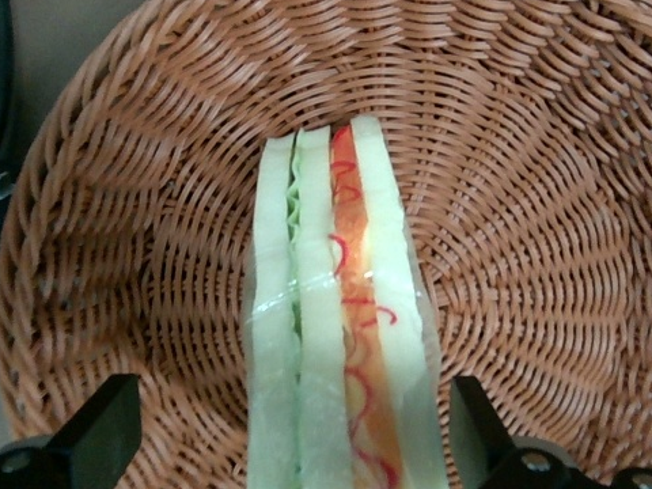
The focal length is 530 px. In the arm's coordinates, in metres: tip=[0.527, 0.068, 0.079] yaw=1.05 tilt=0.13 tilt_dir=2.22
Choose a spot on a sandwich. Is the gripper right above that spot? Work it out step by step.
Sandwich: pixel (337, 330)
Where the gripper would land: (298, 383)
Offset right in the picture ~ 0.011 m
Offset up in the picture ~ 0.020 m
Picture right, in the arm's axes = (cos(yaw), sin(yaw)) = (cos(1.05), sin(1.05)) = (0.498, 0.867)
Picture up, in the arm's axes = (-sin(yaw), cos(yaw)) = (-0.867, 0.498)
Move = offset right * picture right + offset up * picture up = 0.011 * (0.498, 0.867) + 0.020 * (-0.867, 0.498) = (-0.012, 0.019) m
Goal = tip + move = (0.527, 0.068) + (-0.012, 0.019) = (0.515, 0.087) m
Distance to move = sqrt((-0.012)**2 + 0.019**2) = 0.022 m
Lined up (within 0.02 m)? 0.022 >= 0.02, so no
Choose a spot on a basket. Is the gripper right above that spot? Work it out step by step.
Basket: pixel (550, 154)
Where the gripper would land: (298, 383)
Offset right in the picture ~ 0.108 m
Offset up in the picture ~ 0.075 m
Picture right, in the arm's axes = (cos(yaw), sin(yaw)) = (cos(1.05), sin(1.05)) = (0.498, 0.867)
Picture up, in the arm's axes = (-sin(yaw), cos(yaw)) = (-0.867, 0.498)
Move = offset right * picture right + offset up * picture up = 0.108 * (0.498, 0.867) + 0.075 * (-0.867, 0.498) = (-0.011, 0.131) m
Goal = tip + move = (0.527, 0.068) + (-0.011, 0.131) = (0.516, 0.199) m
Distance to move = sqrt((-0.011)**2 + 0.131**2) = 0.131 m
Lined up (within 0.02 m)? 0.131 >= 0.02, so no
